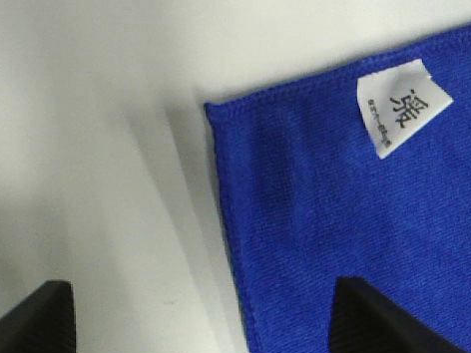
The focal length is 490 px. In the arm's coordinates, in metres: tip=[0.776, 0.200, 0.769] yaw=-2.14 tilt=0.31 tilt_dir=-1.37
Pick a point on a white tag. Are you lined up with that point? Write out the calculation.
White tag: at (403, 105)
Spot straight below the gripper: (171, 264)
Gap right in the image ~ 0.074 m
Gap up in the image ~ 0.052 m
Image right, in the arm's axes = (cos(yaw), sin(yaw)) = (cos(-2.14), sin(-2.14)) = (-0.539, -0.842)
Image up, in the arm's axes = (-sin(yaw), cos(yaw)) = (0.842, -0.539)
Move = gap right * image right + gap up * image up = 0.074 * (-0.539, -0.842) + 0.052 * (0.842, -0.539) = (0.004, -0.090) m
Target = tip + move = (0.776, 0.200) + (0.004, -0.090) = (0.780, 0.110) m
Distance to move = sqrt(0.004**2 + (-0.090)**2) = 0.090 m
Lined up (within 0.02 m)? 0.090 >= 0.02, so no
